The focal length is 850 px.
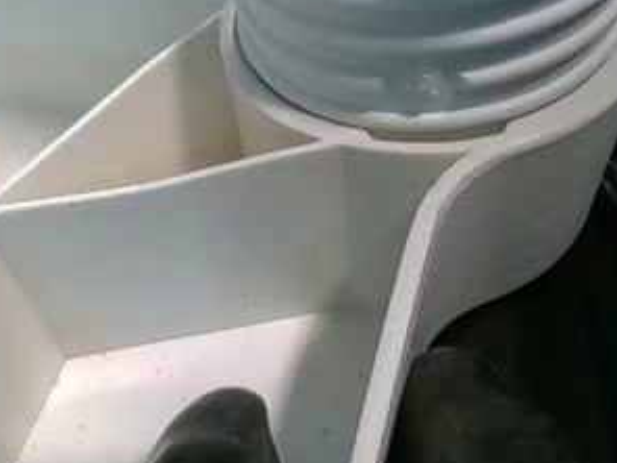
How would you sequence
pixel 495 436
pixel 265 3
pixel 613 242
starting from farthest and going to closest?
pixel 613 242
pixel 265 3
pixel 495 436

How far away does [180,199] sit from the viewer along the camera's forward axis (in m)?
0.12

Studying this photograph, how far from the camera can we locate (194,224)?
0.394ft

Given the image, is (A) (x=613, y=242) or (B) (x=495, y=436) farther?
(A) (x=613, y=242)

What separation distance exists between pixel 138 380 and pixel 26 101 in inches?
3.19

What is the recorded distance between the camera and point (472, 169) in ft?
0.33

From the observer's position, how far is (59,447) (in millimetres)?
130

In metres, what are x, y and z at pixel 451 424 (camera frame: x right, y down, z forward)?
(0.013, 0.017, 0.077)

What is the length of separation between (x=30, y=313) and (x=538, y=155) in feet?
0.26

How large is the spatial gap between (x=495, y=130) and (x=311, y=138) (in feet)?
0.08

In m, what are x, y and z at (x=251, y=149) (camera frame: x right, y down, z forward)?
(-0.009, -0.012, 0.132)

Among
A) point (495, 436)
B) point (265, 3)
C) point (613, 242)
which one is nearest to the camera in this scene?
point (495, 436)

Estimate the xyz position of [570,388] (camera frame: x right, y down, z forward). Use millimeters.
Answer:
(39, 24, 129)

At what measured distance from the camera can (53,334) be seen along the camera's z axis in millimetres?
137

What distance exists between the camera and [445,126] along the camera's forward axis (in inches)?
4.08

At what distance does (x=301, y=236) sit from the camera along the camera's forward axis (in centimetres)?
12.2

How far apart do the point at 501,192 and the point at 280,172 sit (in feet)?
0.09

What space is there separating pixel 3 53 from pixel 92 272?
0.263ft

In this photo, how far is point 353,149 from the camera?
0.11 metres

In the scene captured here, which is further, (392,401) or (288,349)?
(288,349)

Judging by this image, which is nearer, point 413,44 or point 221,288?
point 413,44

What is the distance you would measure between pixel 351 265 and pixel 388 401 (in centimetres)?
4.4

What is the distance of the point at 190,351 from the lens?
0.446ft
